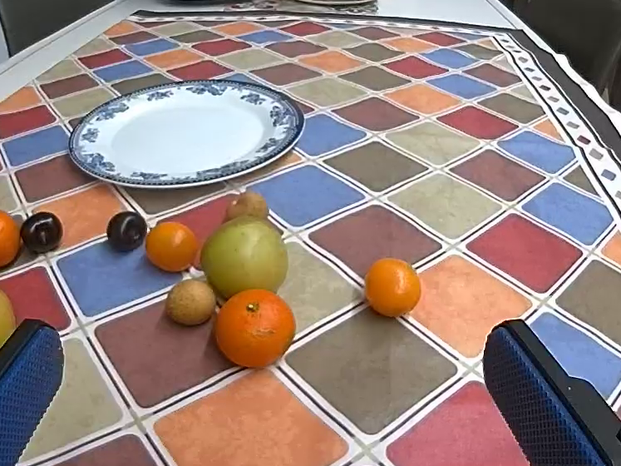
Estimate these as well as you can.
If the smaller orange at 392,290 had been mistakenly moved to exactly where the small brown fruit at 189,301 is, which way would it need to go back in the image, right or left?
Right.
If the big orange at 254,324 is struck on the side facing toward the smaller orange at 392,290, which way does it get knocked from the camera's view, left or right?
Left.
